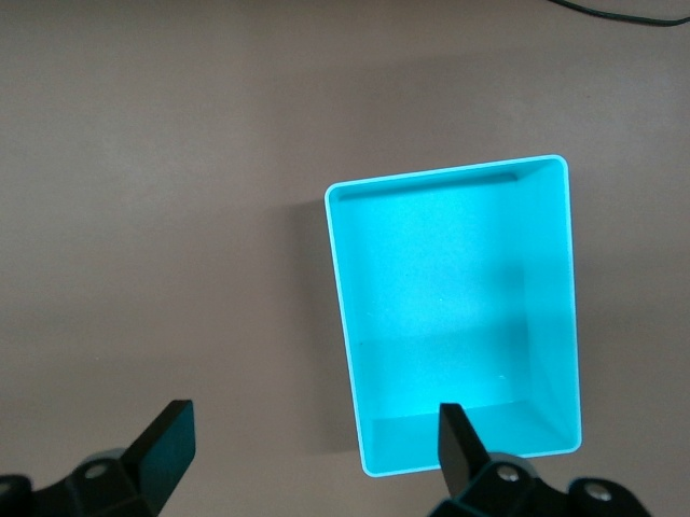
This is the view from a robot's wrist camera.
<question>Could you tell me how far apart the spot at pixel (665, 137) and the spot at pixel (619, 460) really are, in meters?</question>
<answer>roughly 0.420 m</answer>
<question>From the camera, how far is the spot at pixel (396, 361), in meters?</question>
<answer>roughly 0.532 m</answer>
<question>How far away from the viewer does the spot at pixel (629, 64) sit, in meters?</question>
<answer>roughly 0.488 m</answer>
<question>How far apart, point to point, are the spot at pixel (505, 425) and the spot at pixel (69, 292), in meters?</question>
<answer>roughly 0.563 m</answer>
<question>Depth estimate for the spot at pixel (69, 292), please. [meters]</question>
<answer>roughly 0.525 m</answer>
